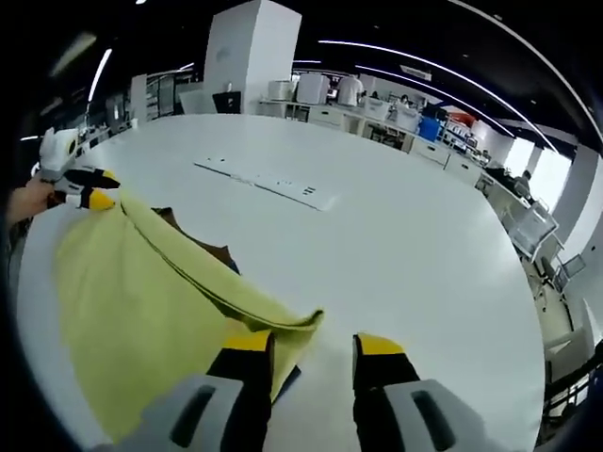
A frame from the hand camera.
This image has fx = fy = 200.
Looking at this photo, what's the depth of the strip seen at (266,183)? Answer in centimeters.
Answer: 29.5 cm.
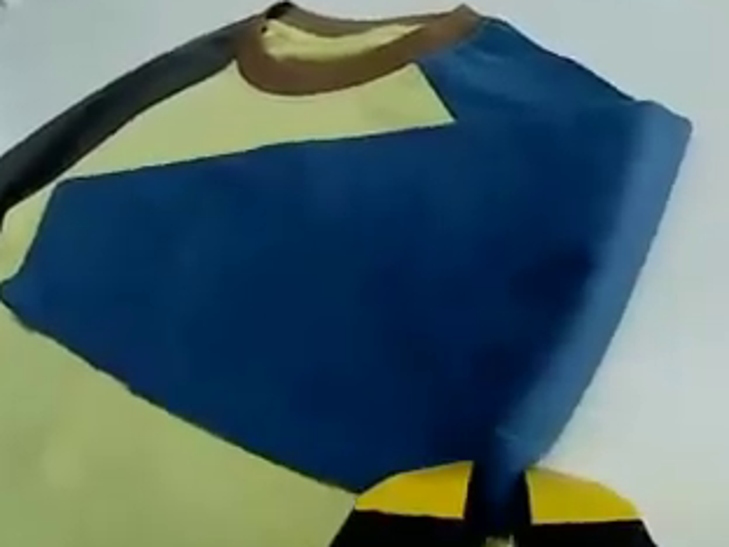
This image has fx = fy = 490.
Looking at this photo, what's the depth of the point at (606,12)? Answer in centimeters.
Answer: 19.6 cm.
